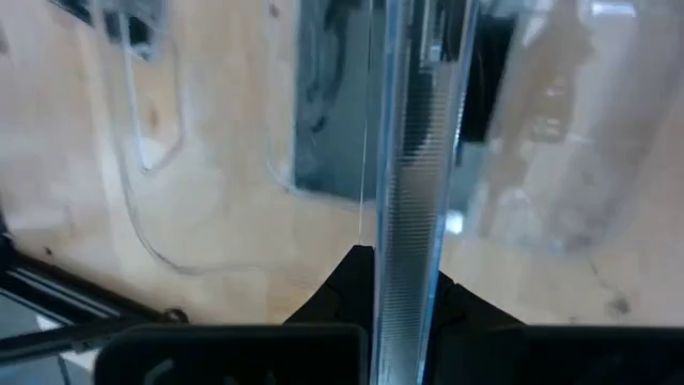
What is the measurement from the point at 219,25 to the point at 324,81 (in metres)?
0.086

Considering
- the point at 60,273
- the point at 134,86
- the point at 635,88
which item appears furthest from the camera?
the point at 60,273

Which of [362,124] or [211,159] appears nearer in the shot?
[362,124]

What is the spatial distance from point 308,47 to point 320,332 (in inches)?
8.48

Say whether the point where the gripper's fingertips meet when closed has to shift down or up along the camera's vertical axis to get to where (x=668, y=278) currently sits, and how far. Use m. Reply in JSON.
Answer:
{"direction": "down", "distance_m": 0.030}

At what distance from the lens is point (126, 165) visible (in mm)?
324

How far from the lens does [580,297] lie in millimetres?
223

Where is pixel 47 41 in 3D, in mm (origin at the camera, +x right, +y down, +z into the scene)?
(-258, -132, 298)

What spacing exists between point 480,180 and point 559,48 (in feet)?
0.265

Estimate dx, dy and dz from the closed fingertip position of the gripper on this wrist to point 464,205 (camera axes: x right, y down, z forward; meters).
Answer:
(0.067, -0.011, 0.117)

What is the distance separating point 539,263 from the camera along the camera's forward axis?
224 millimetres

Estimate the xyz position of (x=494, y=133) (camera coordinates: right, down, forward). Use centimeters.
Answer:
(8.7, -3.6, 20.3)

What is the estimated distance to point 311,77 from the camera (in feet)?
0.748

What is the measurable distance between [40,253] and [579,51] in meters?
0.596

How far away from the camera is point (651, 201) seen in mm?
189

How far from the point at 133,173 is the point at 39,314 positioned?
0.286m

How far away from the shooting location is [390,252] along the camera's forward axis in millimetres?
61

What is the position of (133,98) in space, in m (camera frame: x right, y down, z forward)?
(-0.179, -0.080, 0.291)

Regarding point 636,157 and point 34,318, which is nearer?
point 636,157

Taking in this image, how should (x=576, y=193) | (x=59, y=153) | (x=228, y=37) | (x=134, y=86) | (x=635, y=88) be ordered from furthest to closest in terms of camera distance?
(x=59, y=153)
(x=134, y=86)
(x=228, y=37)
(x=576, y=193)
(x=635, y=88)

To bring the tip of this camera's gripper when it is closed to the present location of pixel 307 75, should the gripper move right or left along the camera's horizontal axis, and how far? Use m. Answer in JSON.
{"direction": "left", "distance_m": 0.036}

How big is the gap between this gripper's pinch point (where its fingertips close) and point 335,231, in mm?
163

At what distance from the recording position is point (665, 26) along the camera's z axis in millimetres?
161

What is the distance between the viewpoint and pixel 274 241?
0.297 metres

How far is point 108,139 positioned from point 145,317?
0.200m

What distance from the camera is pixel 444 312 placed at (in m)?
0.064

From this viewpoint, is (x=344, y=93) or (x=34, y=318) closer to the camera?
(x=344, y=93)
